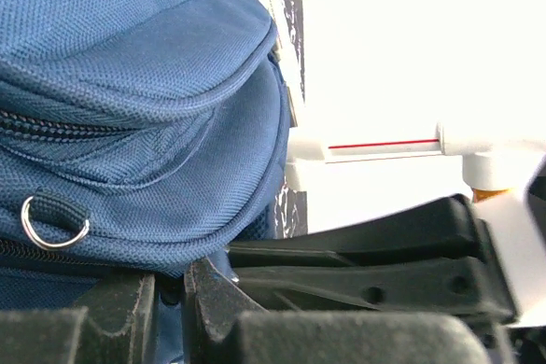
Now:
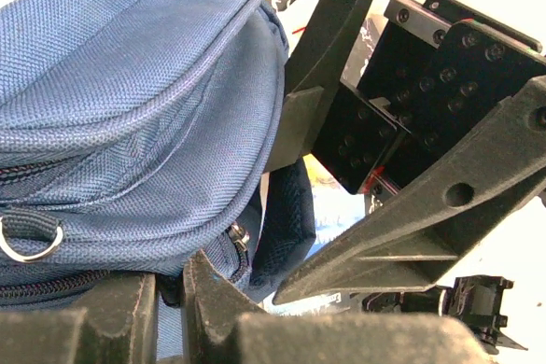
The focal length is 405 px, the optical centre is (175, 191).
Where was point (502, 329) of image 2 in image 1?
out of view
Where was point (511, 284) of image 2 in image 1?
out of view
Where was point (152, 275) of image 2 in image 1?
on the gripper
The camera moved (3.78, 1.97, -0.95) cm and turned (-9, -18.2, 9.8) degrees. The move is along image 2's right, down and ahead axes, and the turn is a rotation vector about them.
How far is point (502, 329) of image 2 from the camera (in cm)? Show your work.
Same point in image 1: out of view, so can't triangulate
Depth: about 45.5 cm
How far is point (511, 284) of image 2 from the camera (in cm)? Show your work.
Same point in image 1: out of view, so can't triangulate
Depth: about 46.8 cm
